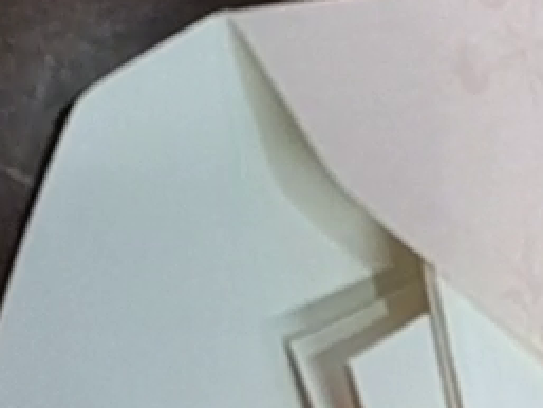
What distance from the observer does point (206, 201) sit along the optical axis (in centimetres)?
7.8

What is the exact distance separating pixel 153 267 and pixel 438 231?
39 mm

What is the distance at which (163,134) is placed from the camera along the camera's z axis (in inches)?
2.99

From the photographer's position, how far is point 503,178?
98 mm

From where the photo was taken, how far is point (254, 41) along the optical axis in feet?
0.265

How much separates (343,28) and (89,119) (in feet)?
0.110

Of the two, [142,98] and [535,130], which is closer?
[142,98]

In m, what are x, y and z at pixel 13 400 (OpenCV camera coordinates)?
(-0.027, 0.020, 0.069)

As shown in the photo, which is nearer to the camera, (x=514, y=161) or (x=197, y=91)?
(x=197, y=91)

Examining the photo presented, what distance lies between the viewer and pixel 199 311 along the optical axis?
7.7 cm

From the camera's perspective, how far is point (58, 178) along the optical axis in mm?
71

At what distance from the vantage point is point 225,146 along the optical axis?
0.079 meters

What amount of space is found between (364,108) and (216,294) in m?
0.029

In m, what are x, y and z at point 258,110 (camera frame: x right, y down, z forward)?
(-0.002, -0.011, 0.081)

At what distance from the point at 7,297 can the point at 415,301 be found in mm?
50

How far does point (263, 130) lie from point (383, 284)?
0.081 feet

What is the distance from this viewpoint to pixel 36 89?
0.071 metres

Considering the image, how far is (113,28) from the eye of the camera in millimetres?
75

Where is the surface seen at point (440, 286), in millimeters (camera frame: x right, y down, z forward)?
(22, 11, 92)

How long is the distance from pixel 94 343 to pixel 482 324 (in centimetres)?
5.4
